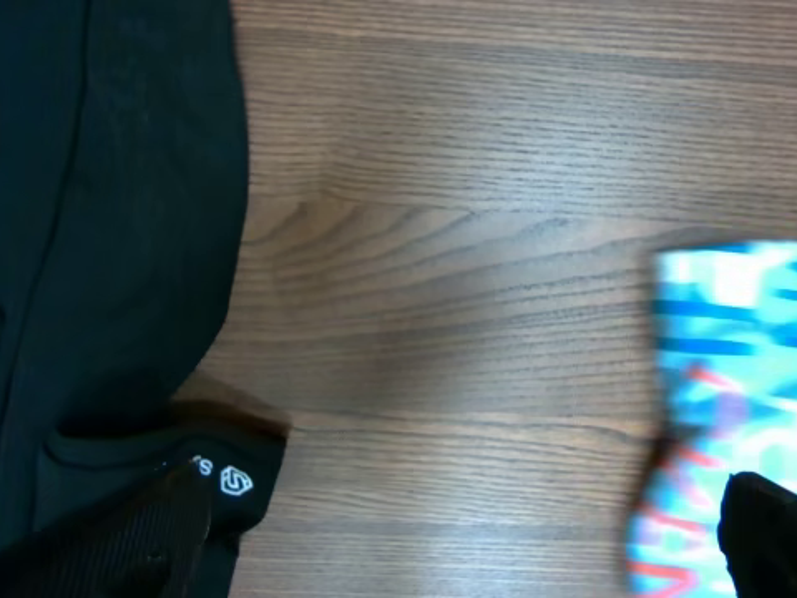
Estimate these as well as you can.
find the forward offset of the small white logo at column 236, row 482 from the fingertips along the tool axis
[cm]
16.1cm
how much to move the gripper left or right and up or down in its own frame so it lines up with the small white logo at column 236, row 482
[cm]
13.4cm left; 15.8cm down
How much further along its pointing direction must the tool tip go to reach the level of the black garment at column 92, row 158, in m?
0.214m
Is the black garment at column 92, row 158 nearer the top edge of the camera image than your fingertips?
yes
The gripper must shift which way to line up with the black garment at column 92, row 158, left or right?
left
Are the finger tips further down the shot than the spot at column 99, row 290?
yes
